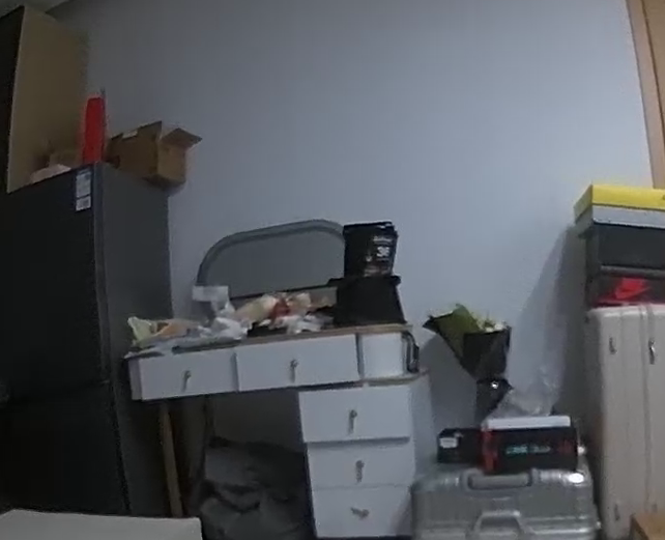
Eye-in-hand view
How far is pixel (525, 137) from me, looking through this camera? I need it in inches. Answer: The depth of pixel (525, 137) is 86.4 inches.
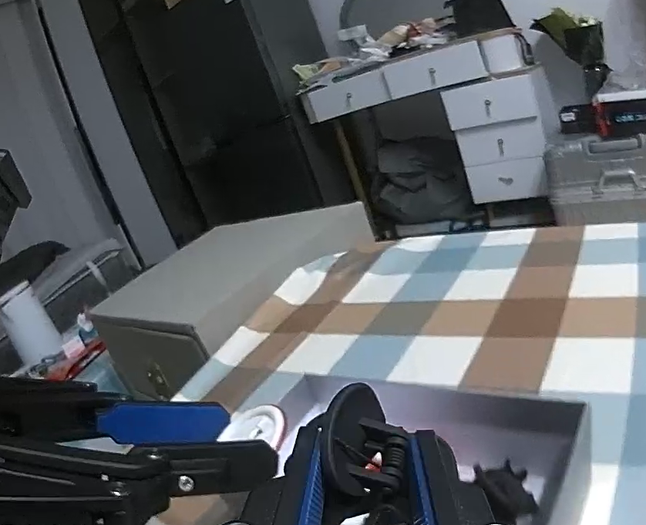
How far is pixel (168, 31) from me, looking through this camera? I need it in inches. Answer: The depth of pixel (168, 31) is 85.1 inches.
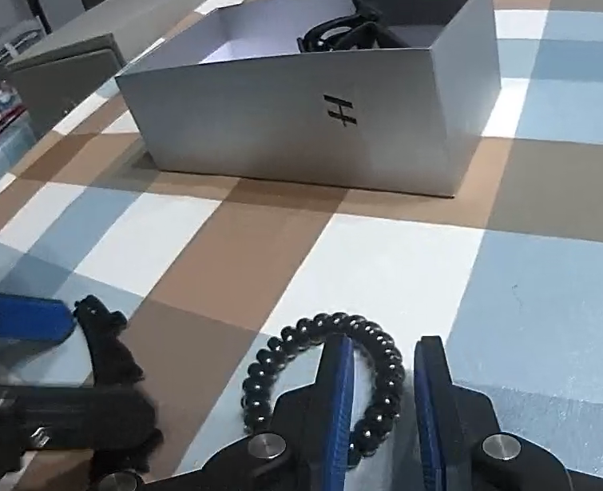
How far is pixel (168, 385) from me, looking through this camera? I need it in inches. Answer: The depth of pixel (168, 385) is 6.5 inches.
